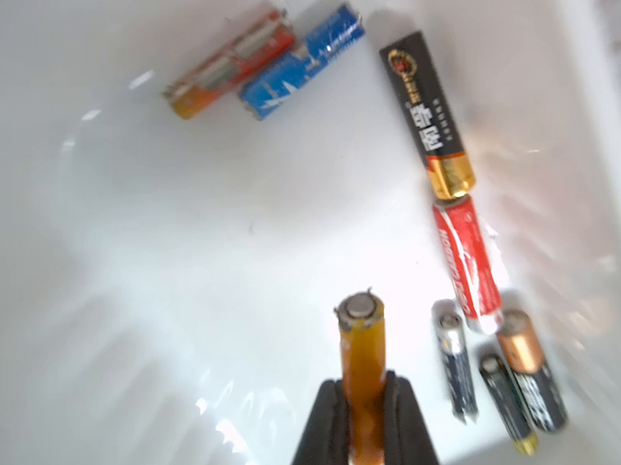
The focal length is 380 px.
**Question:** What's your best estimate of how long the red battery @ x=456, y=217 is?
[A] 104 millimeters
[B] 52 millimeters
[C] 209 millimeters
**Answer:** [B] 52 millimeters

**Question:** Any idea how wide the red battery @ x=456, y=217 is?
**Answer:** 14 millimeters

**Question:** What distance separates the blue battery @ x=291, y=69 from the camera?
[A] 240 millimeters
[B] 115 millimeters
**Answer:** [B] 115 millimeters

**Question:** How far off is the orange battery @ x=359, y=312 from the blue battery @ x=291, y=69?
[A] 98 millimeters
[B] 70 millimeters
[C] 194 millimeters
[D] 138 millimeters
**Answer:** [B] 70 millimeters

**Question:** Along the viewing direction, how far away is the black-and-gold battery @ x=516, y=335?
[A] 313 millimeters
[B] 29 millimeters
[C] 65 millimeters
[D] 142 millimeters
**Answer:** [D] 142 millimeters

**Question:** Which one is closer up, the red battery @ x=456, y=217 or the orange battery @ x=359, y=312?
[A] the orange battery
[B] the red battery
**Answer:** [A] the orange battery

